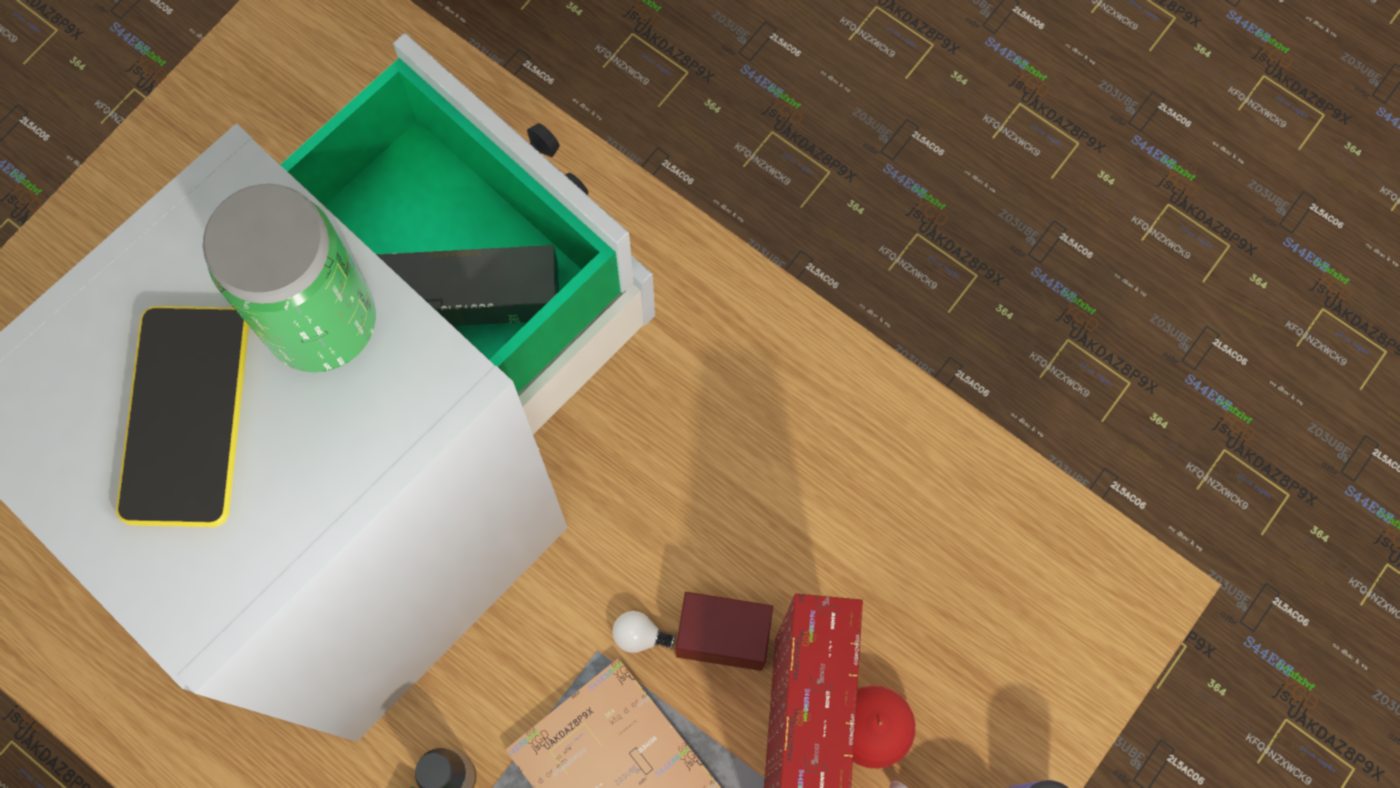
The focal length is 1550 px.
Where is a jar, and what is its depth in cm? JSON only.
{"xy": [289, 277], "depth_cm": 89.7}
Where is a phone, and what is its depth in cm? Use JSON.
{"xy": [183, 417], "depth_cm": 101.8}
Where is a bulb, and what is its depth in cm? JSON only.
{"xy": [639, 633], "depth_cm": 145.3}
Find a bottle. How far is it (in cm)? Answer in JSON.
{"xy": [445, 770], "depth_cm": 133.1}
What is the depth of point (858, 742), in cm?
140.3
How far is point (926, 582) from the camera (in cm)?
150.7
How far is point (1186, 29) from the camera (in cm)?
248.5
